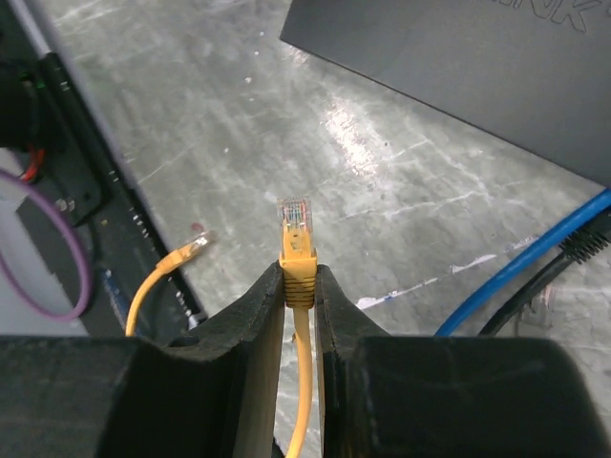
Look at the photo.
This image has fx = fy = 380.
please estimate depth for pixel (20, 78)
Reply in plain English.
The camera is 0.27 m from pixel (20, 78).
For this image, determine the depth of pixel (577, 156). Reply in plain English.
Close to 0.14 m.
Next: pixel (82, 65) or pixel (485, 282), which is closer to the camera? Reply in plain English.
Pretty sure it's pixel (485, 282).
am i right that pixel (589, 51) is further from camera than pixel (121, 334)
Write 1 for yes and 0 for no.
0
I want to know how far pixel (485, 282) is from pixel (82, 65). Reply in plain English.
Looks like 0.30 m.
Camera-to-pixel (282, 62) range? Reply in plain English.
The depth is 0.21 m.
